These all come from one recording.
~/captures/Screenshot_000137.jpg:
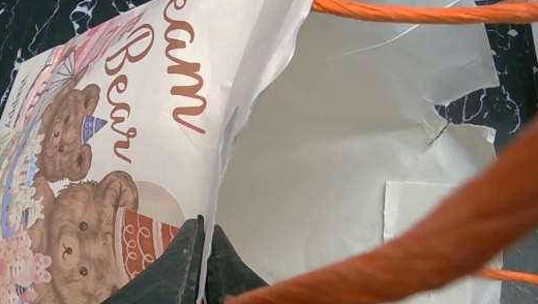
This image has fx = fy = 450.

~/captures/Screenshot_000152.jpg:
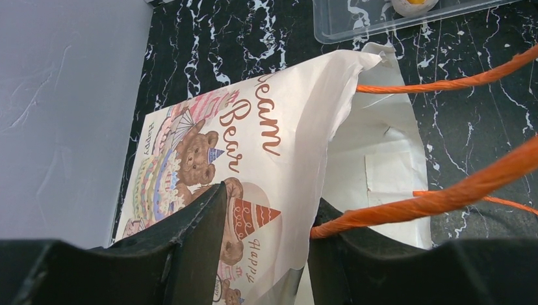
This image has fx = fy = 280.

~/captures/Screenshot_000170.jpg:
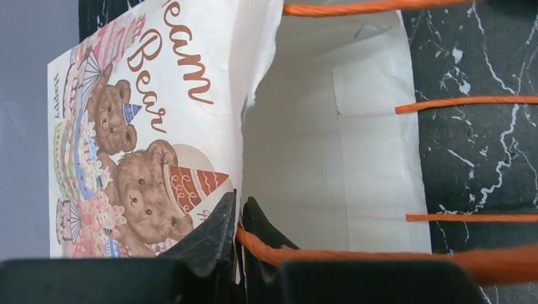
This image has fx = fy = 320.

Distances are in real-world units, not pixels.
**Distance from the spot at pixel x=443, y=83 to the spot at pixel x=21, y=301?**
About 244 millimetres

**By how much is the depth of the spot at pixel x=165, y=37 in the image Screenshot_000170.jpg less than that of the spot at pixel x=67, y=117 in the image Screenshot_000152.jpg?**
265 millimetres

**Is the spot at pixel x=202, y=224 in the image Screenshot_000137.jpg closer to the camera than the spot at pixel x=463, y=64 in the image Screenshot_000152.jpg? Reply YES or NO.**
YES

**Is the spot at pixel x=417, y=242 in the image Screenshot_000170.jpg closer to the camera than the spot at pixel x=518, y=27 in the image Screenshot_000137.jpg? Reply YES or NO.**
YES

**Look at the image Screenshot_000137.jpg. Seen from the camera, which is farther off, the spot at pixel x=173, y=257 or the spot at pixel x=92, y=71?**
The spot at pixel x=92, y=71

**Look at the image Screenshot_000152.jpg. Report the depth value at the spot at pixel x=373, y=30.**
About 378 millimetres

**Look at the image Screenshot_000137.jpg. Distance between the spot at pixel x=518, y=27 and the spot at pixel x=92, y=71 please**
About 335 millimetres

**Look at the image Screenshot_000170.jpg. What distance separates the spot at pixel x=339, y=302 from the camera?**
About 30 millimetres

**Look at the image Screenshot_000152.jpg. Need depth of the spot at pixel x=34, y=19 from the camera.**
About 394 millimetres

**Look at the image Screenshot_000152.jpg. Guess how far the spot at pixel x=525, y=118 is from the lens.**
About 282 millimetres

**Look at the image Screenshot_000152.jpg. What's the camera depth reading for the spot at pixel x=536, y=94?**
About 286 millimetres

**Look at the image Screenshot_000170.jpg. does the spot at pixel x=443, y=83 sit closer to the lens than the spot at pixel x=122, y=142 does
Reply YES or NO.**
NO

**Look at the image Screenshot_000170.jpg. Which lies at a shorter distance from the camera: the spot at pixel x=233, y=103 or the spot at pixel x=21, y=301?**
The spot at pixel x=21, y=301

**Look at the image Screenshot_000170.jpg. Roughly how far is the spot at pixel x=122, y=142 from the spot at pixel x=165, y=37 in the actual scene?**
About 62 millimetres

